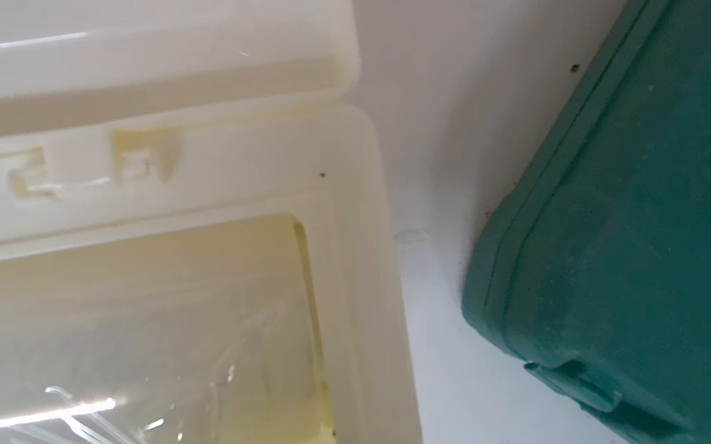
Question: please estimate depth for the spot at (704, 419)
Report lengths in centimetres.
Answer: 16.5

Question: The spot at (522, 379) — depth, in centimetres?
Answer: 20.1

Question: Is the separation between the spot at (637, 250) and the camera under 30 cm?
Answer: Yes

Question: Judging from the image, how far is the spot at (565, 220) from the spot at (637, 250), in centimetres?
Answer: 2.1

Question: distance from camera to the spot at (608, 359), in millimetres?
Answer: 156

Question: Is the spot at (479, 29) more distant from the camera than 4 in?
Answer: Yes

